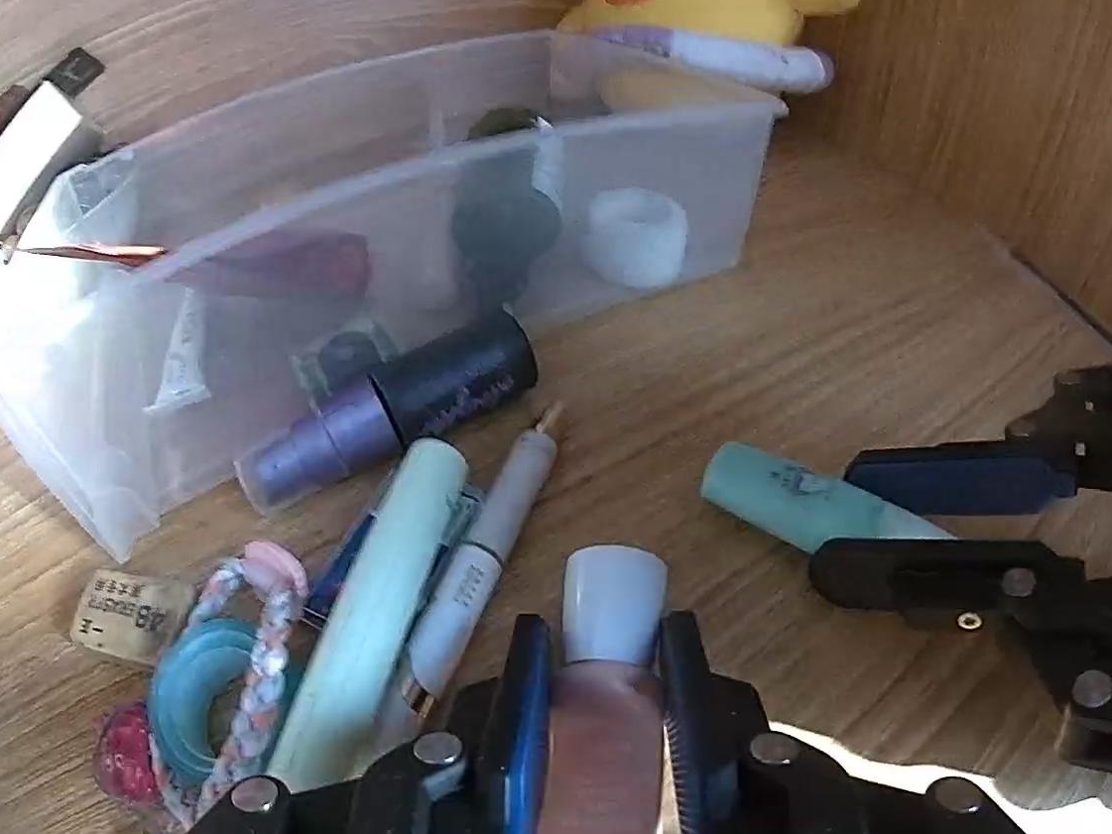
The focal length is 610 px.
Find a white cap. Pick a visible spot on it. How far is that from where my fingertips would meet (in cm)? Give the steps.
Where the fingertips would meet: pixel (606, 640), depth: about 13.1 cm
White cap: pixel (616, 588), depth: about 11.5 cm
Ahead = object depth - fingertip depth = 11.5 - 13.1 = -1.6 cm
Right of the fingertips: about 0.2 cm
Down from the fingertips: about -1.4 cm
Straight-line distance = sqrt(ahead^2 + right^2 + down^2) = sqrt((-1.6)^2 + 0.2^2 + (-1.4)^2) = 2.1 cm
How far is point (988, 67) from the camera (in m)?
0.233
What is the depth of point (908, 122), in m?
0.299
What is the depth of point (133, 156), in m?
0.173
